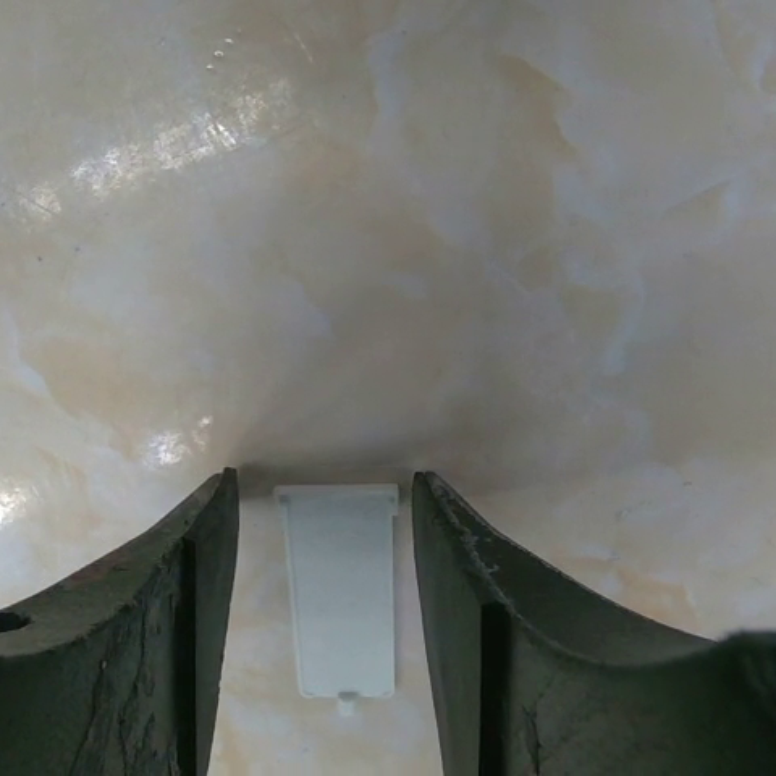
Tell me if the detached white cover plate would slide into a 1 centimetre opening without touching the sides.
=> no
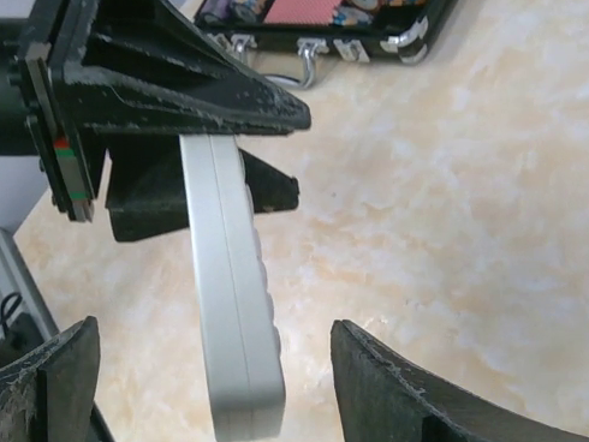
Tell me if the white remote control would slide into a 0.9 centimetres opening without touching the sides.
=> no
